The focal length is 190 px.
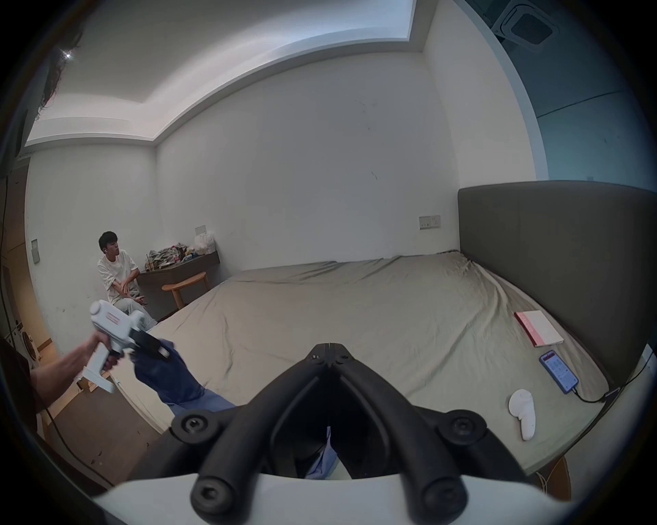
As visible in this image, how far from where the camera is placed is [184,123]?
1.47m

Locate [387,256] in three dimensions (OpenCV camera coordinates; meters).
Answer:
(0.466, -0.051, 1.502)

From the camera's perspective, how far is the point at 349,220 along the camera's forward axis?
58.35 inches

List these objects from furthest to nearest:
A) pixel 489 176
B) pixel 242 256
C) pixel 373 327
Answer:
pixel 242 256 > pixel 489 176 > pixel 373 327

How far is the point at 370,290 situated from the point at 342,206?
0.76 m

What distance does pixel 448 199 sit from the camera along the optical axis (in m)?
1.28

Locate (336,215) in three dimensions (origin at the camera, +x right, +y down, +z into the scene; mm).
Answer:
(65, -376, 1488)

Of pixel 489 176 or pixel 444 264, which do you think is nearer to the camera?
pixel 489 176

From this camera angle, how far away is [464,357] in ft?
1.42

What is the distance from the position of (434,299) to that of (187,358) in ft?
3.51

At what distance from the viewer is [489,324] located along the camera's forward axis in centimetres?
51.2

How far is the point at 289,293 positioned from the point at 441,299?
0.81m

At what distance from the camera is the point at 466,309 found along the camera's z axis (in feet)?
2.11

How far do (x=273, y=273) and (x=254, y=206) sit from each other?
2.035 ft

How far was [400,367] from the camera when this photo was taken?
470 mm

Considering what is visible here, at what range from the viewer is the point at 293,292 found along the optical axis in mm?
1107

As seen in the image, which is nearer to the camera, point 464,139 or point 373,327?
point 373,327

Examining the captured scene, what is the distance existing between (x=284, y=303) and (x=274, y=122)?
1484 mm

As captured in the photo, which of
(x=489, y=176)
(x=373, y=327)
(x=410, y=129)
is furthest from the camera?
(x=410, y=129)

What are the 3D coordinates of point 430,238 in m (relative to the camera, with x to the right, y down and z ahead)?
(0.804, -0.199, 1.392)

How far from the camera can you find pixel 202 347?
65.5 centimetres

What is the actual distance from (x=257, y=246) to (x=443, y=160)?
5.744ft

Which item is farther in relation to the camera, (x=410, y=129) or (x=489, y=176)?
(x=410, y=129)
